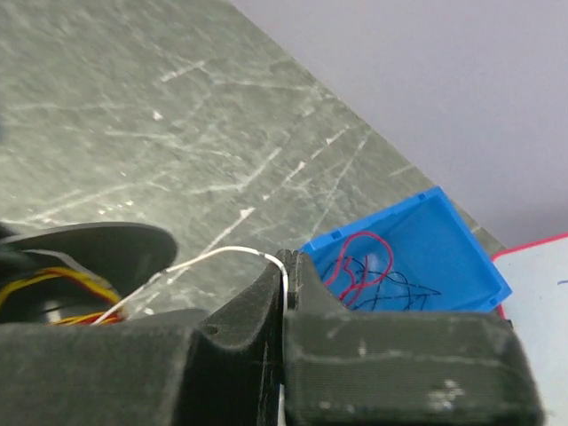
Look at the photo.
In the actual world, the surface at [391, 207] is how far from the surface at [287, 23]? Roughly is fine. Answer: Around 15 inches, point to point.
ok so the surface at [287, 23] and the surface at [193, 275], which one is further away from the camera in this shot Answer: The surface at [287, 23] lies farther out.
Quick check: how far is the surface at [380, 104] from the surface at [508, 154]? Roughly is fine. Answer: Just about 8 inches.
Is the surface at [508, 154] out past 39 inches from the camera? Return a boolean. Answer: False
